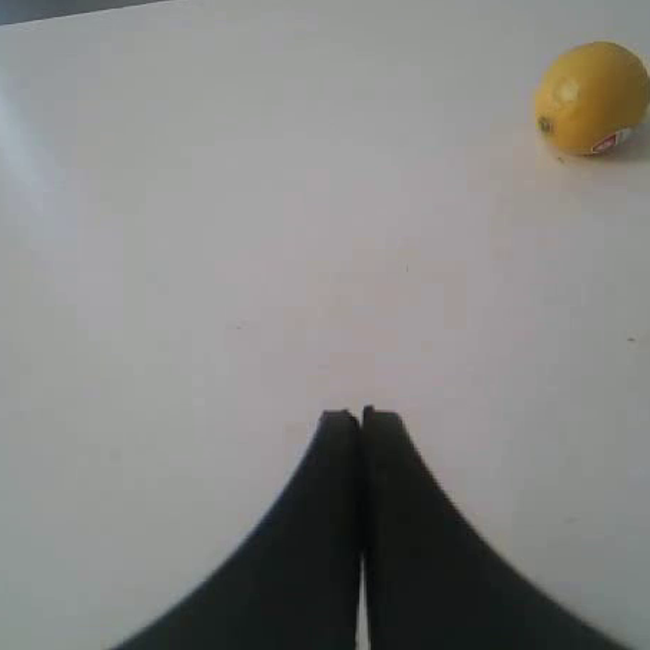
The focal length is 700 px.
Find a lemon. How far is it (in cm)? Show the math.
Position in the image: (592, 98)
Edges: (553, 144), (630, 52)
Size in the image = √((630 − 553)² + (144 − 52)²) = 120 px
Physical size ≈ 6.1 cm
Distance = focal length × physical size / size in the image = 700 × 6.1 / 120 = 35.6 cm
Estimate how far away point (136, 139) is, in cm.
47.4
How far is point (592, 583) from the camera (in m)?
0.222
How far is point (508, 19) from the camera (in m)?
0.551
